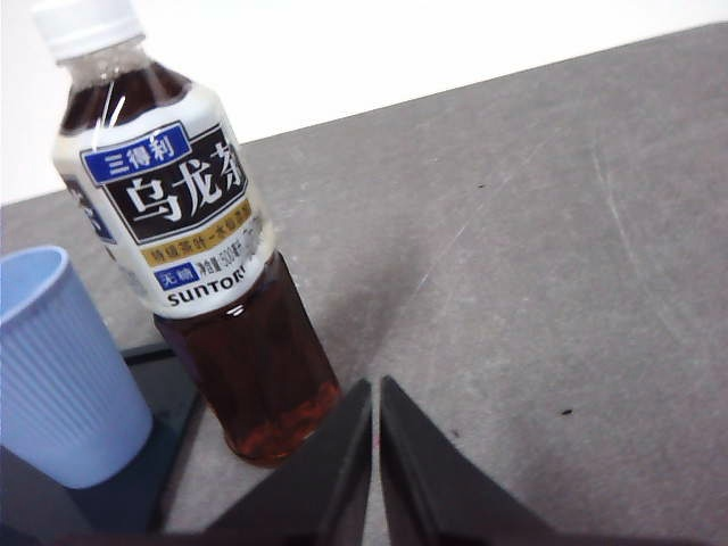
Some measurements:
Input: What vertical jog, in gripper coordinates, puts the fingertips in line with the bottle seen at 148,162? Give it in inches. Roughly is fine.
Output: You'd move 2 inches up.
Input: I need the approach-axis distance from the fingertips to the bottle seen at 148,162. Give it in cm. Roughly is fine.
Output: I'd say 6 centimetres.
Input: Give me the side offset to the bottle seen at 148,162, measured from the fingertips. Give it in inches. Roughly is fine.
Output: From here, 3 inches to the left.
